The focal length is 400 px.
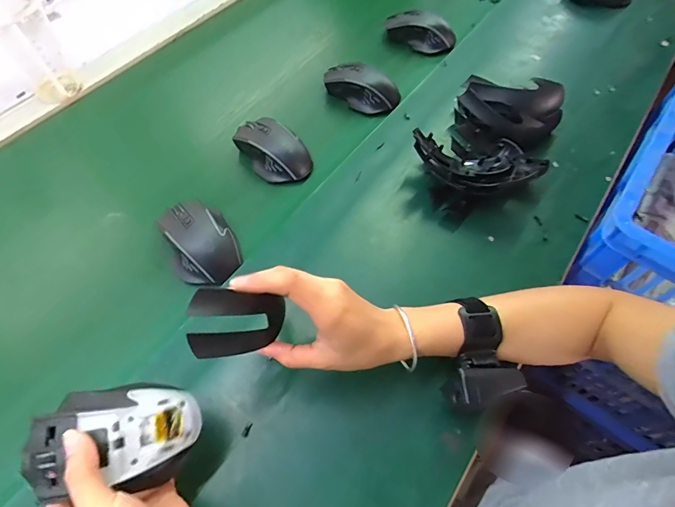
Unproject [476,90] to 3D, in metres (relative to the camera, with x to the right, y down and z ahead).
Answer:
(0.180, -0.211, 0.520)

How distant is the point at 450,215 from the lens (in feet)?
1.573

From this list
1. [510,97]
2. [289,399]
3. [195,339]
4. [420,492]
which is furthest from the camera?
[510,97]

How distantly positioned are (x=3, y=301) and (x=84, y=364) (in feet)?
0.629

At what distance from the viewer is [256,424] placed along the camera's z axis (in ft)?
1.203

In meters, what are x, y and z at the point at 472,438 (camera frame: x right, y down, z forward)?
(0.122, 0.166, 0.361)

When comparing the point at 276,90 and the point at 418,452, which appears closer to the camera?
the point at 418,452

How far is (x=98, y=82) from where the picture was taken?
628mm

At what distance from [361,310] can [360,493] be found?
0.540 ft

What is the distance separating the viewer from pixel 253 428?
365mm

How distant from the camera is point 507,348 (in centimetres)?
36.7

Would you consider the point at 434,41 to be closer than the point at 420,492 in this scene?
No

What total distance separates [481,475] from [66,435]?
400 millimetres

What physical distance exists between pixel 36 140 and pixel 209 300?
63.5 cm

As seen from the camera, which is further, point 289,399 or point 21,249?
point 21,249

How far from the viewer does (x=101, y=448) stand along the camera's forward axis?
0.906 ft

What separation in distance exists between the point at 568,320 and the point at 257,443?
0.991ft

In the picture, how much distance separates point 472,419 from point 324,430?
13.6 cm

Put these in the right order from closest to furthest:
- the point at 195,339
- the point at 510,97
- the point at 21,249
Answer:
the point at 195,339 → the point at 510,97 → the point at 21,249

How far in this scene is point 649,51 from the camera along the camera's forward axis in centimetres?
64.2

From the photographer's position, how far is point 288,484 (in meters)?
0.350

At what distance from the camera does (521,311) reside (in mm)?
362

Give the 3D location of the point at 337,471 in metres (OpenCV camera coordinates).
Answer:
(0.000, 0.193, 0.356)
